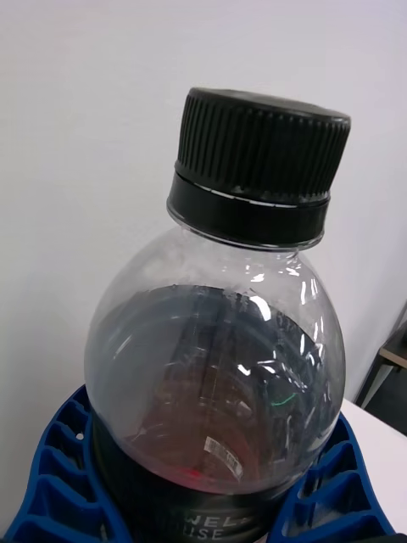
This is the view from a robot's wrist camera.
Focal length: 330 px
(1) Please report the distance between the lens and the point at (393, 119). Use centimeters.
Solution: approx. 42 centimeters
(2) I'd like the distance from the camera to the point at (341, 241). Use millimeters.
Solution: approx. 447 millimeters
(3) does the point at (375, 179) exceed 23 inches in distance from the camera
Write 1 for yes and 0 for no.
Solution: 0
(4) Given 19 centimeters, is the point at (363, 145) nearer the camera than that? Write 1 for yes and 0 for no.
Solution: 0
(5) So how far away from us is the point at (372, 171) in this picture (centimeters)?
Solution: approx. 43 centimeters
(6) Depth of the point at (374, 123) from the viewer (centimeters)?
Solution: approx. 38 centimeters
